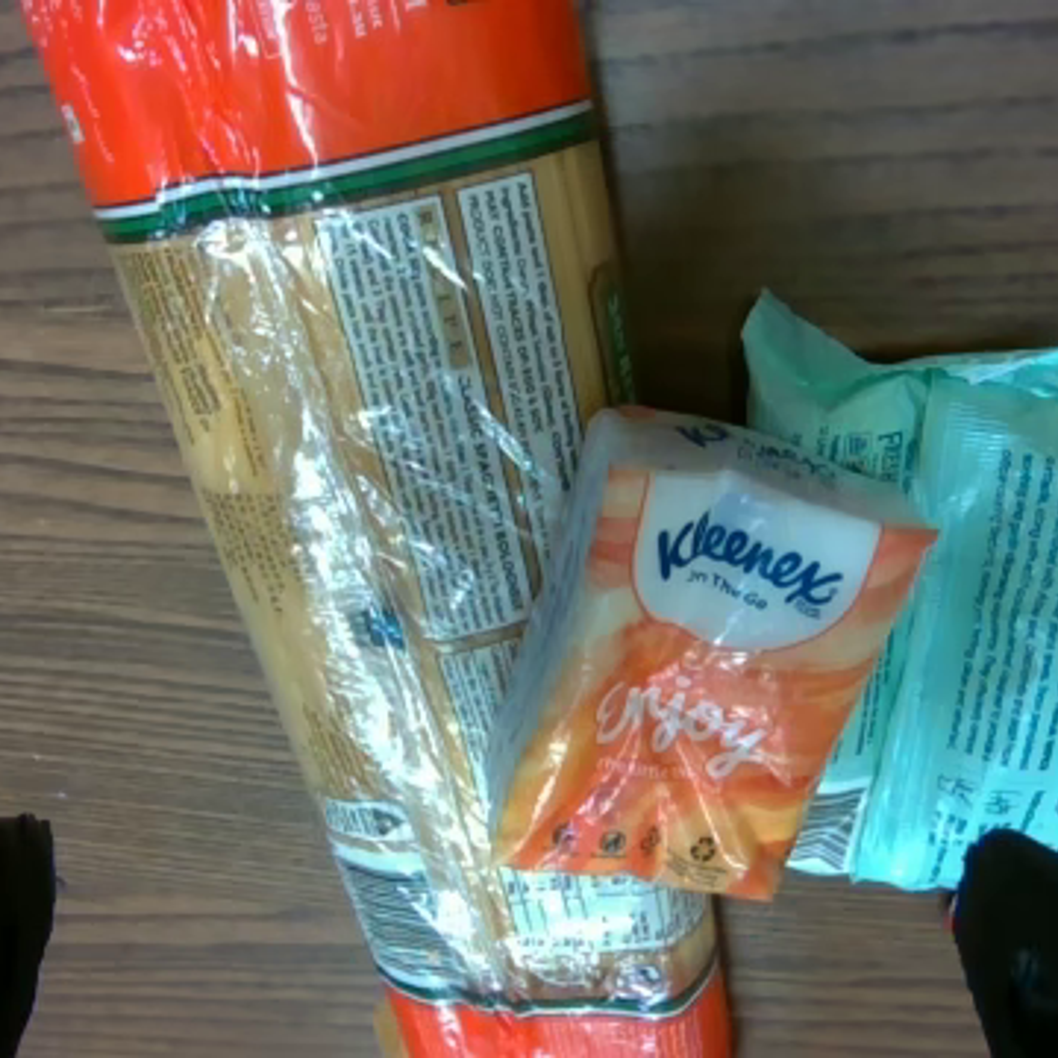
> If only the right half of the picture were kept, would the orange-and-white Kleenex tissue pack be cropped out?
no
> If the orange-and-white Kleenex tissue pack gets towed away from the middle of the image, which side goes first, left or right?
right
